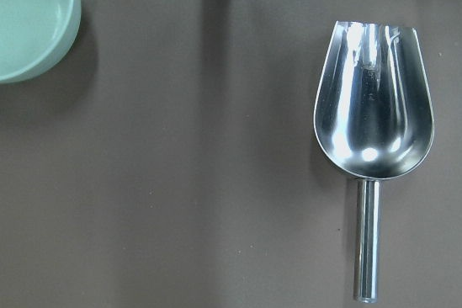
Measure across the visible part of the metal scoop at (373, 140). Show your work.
True size ≈ 23.2 cm
Opposite edges: (373, 23), (373, 301)
Apparent size = 301 − 23 = 278 px
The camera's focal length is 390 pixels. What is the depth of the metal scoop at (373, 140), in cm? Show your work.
Distance from the camera = focal length × true size ÷ apparent size = 390 × 23.2 ÷ 278 = 32.5 cm
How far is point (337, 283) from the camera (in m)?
0.347
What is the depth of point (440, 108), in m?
0.350
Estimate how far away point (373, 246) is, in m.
0.297
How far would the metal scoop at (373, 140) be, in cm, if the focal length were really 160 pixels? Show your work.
Distance from the camera = focal length × true size ÷ apparent size = 160 × 23.2 ÷ 278 = 13.4 cm
